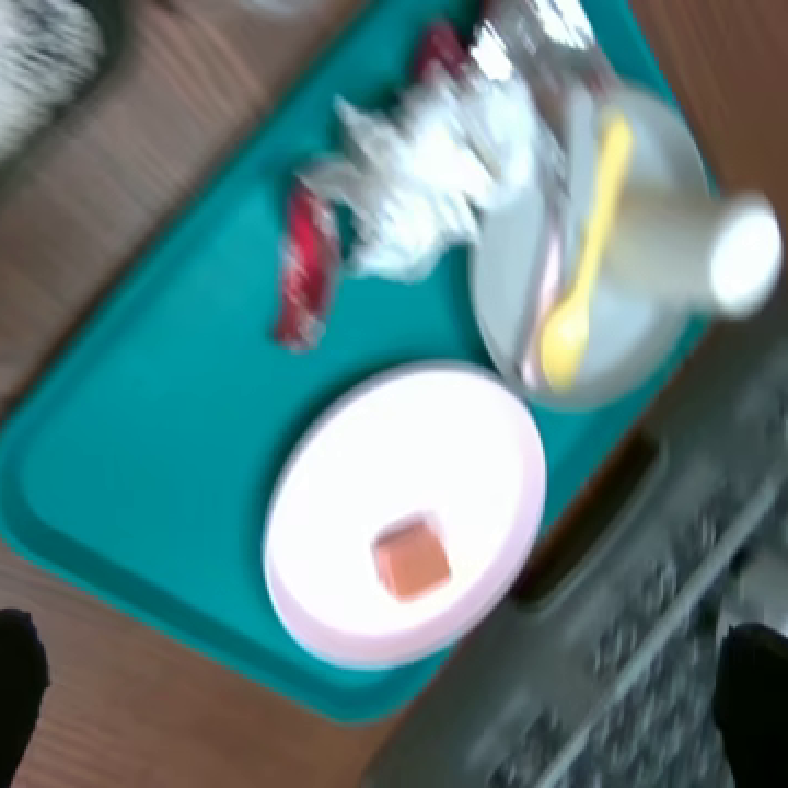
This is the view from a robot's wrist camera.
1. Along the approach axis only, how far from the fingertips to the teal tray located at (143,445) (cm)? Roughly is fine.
23
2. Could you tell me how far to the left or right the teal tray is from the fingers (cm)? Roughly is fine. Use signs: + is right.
-11
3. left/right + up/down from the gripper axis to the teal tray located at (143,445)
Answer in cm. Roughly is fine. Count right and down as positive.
(-11, 10)
